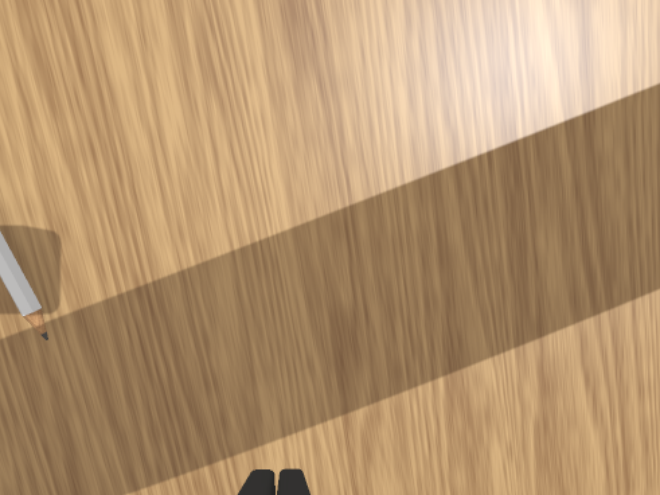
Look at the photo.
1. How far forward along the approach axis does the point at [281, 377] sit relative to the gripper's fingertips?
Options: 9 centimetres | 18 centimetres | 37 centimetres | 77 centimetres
18 centimetres
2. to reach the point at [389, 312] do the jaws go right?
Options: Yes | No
Yes
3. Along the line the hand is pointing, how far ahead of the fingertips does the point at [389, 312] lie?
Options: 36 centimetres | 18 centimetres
18 centimetres
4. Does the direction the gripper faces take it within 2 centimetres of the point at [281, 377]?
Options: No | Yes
No
